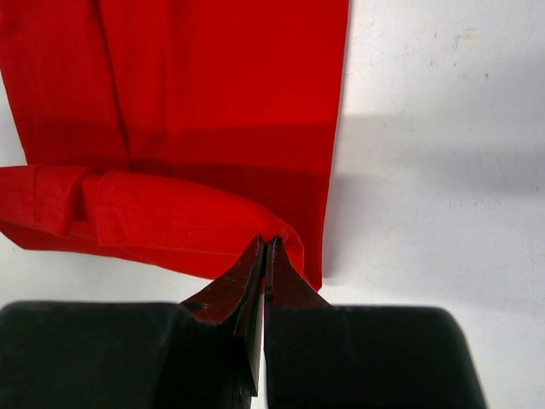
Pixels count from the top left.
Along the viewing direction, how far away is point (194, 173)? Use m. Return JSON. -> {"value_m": 0.235}
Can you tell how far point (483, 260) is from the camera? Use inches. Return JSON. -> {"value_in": 8.1}
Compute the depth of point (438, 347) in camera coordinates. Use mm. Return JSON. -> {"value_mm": 31}
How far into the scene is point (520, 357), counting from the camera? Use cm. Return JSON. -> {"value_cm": 22.1}
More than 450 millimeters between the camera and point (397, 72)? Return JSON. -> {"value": false}
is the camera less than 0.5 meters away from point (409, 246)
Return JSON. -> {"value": true}
